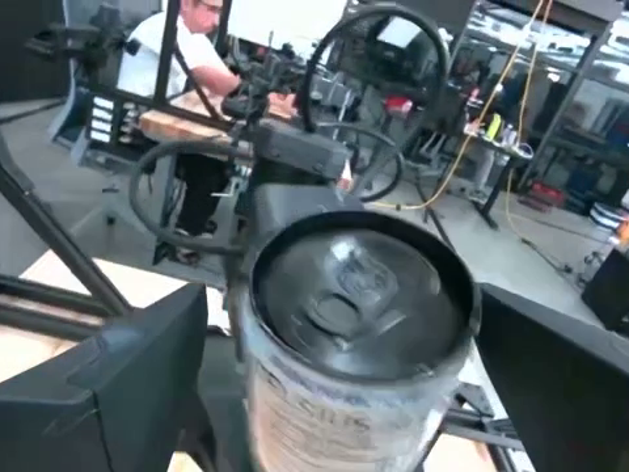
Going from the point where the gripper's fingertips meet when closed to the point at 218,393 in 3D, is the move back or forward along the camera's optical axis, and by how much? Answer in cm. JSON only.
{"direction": "forward", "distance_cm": 5.6}

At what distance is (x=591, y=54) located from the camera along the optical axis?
444.4 cm

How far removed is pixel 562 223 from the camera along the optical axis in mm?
5023

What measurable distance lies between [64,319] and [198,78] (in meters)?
1.389

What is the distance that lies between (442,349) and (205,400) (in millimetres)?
103

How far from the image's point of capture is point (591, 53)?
4438mm

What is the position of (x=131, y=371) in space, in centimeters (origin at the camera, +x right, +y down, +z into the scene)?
(-2.9, 2.2, 6.7)

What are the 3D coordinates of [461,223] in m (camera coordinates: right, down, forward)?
(1.435, -0.122, 4.168)

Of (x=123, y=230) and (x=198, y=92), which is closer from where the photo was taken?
(x=198, y=92)

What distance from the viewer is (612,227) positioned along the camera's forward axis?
489.6 cm

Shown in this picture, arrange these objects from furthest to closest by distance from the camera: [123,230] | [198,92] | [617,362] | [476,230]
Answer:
[476,230]
[123,230]
[198,92]
[617,362]

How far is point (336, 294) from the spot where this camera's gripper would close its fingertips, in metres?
0.005

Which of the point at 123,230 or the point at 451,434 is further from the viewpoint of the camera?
the point at 123,230

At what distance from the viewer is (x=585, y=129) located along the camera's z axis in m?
4.718

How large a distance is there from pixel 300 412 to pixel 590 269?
456.3 centimetres

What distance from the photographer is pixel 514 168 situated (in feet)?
15.128

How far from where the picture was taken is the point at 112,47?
163.8 centimetres

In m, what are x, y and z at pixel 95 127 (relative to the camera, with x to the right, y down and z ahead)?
(-0.850, -0.419, 1.627)

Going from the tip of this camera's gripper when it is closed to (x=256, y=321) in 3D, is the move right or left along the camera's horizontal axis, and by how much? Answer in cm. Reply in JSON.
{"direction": "left", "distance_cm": 2.2}

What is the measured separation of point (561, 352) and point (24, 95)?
4051 mm

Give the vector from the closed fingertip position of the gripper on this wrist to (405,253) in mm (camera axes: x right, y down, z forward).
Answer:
(16, -13, 8)

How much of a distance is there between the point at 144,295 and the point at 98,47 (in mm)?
1327

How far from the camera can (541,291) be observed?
328.9 cm

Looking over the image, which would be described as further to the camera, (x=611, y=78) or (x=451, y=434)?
(x=611, y=78)

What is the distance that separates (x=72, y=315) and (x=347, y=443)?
60.6cm

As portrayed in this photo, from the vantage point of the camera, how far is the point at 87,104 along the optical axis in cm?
163.6

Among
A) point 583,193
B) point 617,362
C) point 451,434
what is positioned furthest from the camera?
point 583,193
